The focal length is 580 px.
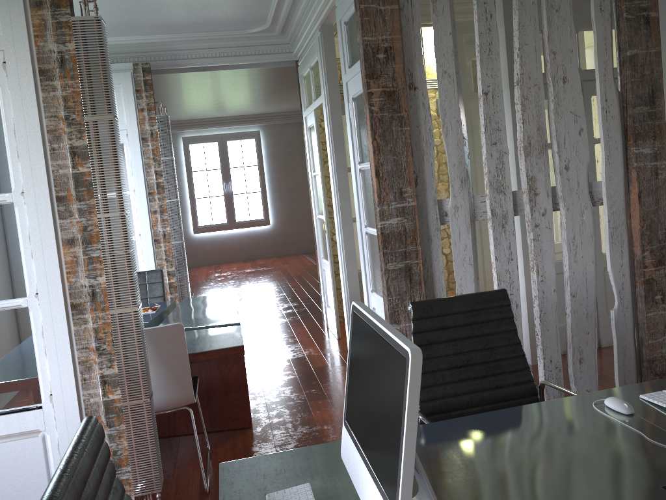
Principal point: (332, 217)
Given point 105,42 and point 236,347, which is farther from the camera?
point 236,347

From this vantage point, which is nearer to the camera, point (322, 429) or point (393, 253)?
point (393, 253)

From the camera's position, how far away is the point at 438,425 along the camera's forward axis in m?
1.82

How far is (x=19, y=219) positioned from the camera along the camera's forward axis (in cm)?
234

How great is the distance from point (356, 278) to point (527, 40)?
8.75 feet

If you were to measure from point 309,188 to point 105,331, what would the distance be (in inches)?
157

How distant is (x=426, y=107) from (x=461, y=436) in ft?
4.67

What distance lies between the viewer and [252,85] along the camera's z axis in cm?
843

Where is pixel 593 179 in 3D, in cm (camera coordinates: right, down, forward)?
(201, -30, 444)

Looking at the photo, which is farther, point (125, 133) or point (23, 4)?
point (125, 133)

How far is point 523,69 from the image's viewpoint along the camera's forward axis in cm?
265

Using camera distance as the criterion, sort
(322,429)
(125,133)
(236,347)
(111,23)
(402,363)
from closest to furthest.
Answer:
(402,363) → (236,347) → (322,429) → (111,23) → (125,133)

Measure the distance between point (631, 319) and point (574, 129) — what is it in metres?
0.98

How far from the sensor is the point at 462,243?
264cm

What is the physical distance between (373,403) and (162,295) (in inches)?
155

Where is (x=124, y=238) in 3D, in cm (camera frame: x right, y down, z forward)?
(-86, 9, 238)

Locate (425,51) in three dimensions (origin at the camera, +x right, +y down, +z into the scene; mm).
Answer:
(990, -1792, 6198)

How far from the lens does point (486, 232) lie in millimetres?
5212

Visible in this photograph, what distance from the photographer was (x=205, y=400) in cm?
369

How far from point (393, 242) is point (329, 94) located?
2495mm

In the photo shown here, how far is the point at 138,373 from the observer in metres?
2.41

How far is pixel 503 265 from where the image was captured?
268 cm

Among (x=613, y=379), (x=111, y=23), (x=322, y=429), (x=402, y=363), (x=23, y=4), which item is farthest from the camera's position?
(x=111, y=23)
